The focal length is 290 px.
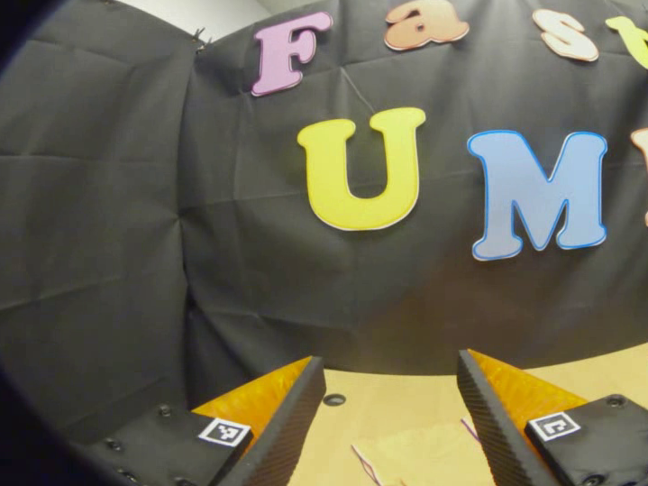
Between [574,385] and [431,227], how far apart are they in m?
0.621

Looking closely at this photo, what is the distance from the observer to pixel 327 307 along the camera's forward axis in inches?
30.59

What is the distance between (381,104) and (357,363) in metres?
0.819

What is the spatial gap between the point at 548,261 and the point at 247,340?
3.083 feet

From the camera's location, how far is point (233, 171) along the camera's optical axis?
2.834ft

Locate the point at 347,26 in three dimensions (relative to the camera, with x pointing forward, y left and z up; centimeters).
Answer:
(68.8, -2.5, 79.1)

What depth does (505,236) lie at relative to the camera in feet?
1.878

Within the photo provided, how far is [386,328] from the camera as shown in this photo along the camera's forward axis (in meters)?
0.720

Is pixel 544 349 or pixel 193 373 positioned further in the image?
pixel 193 373

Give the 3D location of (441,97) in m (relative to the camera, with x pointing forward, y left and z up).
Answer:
(0.601, -0.280, 0.421)

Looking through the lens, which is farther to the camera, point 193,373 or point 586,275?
point 193,373

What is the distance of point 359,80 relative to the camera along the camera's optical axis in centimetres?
68.2

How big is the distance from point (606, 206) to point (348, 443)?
88.6 cm

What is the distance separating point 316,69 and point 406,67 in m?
0.276

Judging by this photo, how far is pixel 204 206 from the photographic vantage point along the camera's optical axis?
925 millimetres

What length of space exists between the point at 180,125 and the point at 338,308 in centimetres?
97.7

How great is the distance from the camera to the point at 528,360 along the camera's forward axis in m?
0.574

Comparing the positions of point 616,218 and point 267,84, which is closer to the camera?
point 616,218

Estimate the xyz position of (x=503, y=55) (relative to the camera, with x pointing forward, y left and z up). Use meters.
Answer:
(0.507, -0.450, 0.583)

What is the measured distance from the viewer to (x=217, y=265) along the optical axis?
0.921 m

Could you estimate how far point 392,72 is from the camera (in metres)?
0.643
